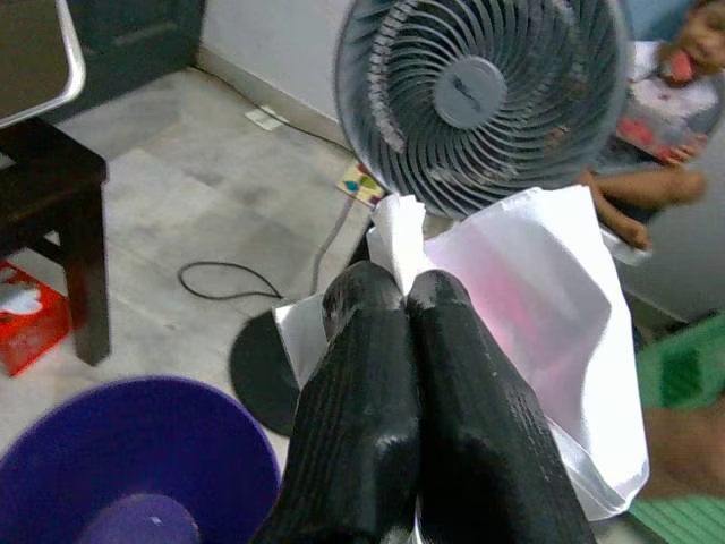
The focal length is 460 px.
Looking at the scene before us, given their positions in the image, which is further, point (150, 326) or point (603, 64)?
point (150, 326)

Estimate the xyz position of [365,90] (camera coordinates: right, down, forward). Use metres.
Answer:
(0.004, -0.172, 0.441)

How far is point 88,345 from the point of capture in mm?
772

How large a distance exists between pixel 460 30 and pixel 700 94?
0.870 metres

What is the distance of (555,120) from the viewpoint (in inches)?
15.93

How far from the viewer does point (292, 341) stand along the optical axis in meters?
0.117

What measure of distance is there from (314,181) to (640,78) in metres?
0.831

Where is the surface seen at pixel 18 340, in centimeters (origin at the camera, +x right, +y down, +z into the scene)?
(-54.4, 11.3, 73.2)

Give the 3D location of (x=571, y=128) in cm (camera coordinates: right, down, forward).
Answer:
(18.5, -12.4, 40.4)

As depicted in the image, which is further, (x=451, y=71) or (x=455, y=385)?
(x=451, y=71)

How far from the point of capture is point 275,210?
120.5cm

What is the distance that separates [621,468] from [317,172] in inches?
52.55

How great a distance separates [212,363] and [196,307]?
0.422ft

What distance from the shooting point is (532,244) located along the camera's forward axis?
0.362 ft

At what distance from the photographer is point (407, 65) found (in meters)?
0.418

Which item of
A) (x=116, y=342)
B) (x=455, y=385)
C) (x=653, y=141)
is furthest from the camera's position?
(x=653, y=141)

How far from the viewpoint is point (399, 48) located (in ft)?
1.356

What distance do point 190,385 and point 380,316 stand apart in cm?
51.9

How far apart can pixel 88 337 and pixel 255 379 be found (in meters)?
0.292

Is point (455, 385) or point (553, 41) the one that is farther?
point (553, 41)

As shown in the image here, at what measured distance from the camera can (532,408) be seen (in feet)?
0.204

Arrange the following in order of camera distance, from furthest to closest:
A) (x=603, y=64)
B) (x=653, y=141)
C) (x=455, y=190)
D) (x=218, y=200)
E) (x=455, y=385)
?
1. (x=218, y=200)
2. (x=653, y=141)
3. (x=455, y=190)
4. (x=603, y=64)
5. (x=455, y=385)

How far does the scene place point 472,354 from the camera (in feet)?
0.213
